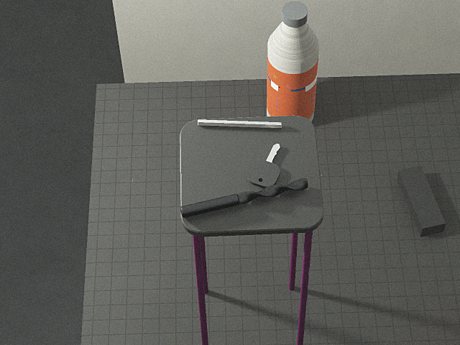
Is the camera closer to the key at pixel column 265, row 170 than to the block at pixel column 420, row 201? Yes.
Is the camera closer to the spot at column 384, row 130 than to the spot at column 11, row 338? Yes.
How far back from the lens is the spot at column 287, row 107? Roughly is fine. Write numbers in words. One hundred thirty-six centimetres.
